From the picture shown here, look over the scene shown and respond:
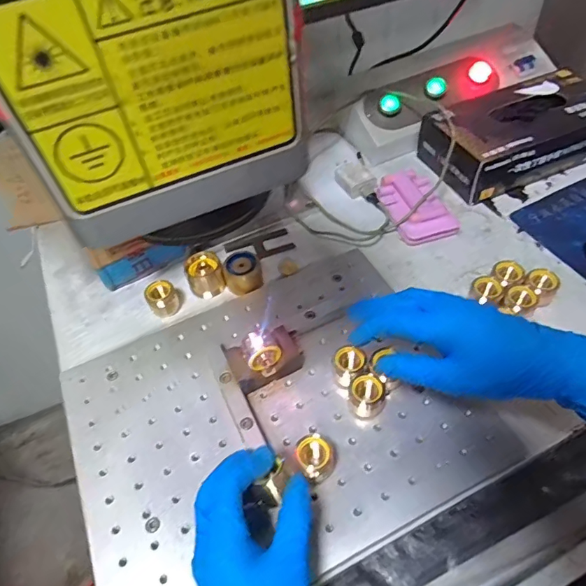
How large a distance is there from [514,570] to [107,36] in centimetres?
46.3

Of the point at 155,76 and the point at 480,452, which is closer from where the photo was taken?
the point at 155,76

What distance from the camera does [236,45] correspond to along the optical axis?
14.4 cm

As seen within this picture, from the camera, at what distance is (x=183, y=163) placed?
0.17 metres

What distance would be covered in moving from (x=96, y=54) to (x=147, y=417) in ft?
1.15

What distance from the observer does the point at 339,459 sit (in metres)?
0.39

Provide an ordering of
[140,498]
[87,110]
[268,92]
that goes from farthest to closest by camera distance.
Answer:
[140,498], [268,92], [87,110]

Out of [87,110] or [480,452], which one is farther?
[480,452]

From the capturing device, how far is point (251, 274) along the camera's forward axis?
1.670ft

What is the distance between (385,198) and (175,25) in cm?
46.6

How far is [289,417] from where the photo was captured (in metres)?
0.41

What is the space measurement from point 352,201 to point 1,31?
50.8cm

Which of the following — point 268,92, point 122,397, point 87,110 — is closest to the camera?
point 87,110

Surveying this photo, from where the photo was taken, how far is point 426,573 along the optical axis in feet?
1.27

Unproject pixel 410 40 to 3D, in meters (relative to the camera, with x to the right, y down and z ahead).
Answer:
(0.217, -0.466, 0.856)

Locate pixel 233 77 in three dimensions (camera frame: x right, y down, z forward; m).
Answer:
(-0.020, -0.070, 0.152)

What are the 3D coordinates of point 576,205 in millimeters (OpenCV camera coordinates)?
(336, -104, 550)

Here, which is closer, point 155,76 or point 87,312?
point 155,76

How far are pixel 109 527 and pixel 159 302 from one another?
21.4 cm

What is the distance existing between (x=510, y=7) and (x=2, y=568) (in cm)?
155.5

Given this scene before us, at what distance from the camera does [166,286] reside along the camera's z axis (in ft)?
1.61

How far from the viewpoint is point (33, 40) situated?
0.400 feet

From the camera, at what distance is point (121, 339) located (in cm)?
49.0
